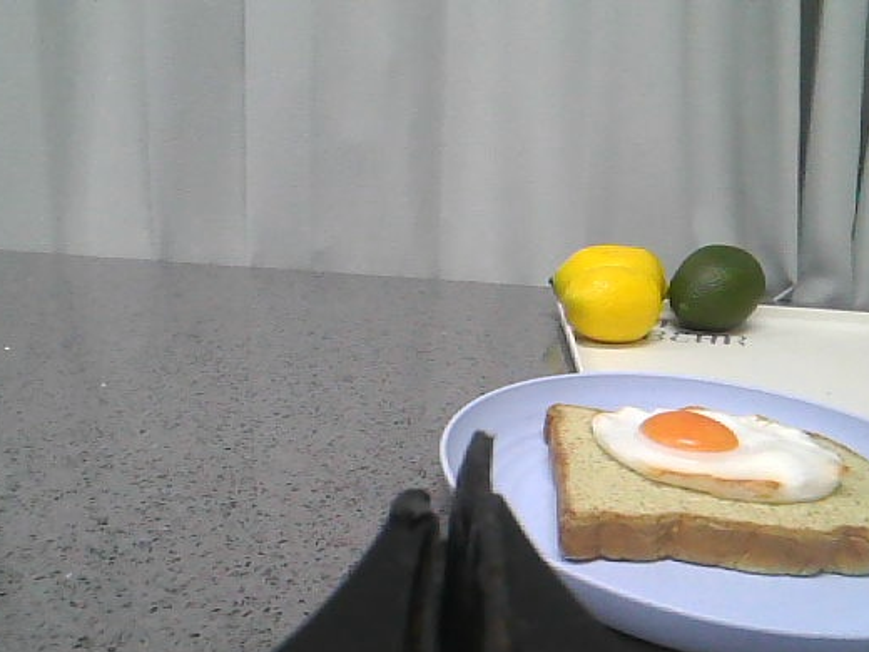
Operator: If this photo were flipped top to bottom, which half would the lemon at 612,305 appear in, left or right?
Robot: right
Operator: Which direction, left or right, would a camera pan that heads away from the lemon at 612,305?
Robot: left
